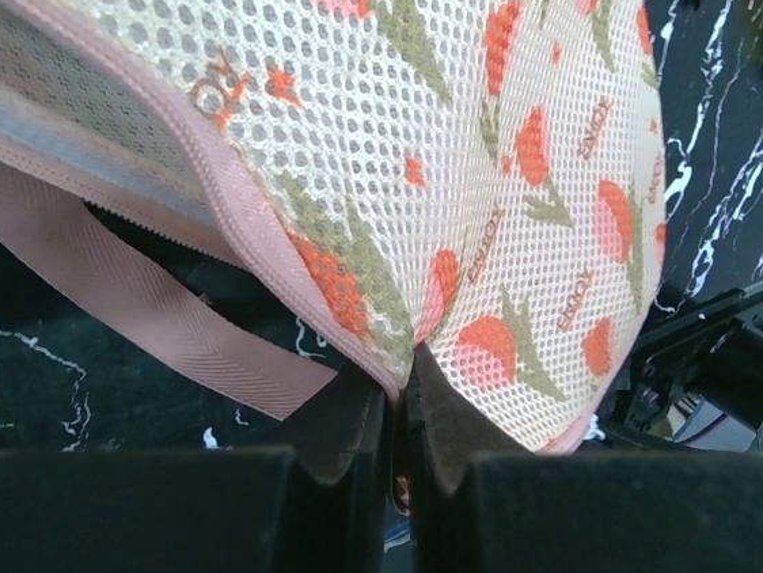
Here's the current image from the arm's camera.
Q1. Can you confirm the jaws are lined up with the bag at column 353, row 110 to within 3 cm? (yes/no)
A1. no

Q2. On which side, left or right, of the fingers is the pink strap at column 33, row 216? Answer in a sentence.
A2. Horizontally, the pink strap is offset from the gripper to the left.

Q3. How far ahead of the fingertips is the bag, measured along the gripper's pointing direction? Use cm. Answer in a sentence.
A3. The remaining forward travel before the fingers are even with the bag is 1.0 cm.

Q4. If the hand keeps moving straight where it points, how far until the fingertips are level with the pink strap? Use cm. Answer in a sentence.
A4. Moving straight along its axis, the tool tip reaches the level of the pink strap after 1.8 cm.

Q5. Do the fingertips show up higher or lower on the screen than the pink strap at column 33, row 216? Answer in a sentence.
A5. The fingertips are lower in the 2D image.

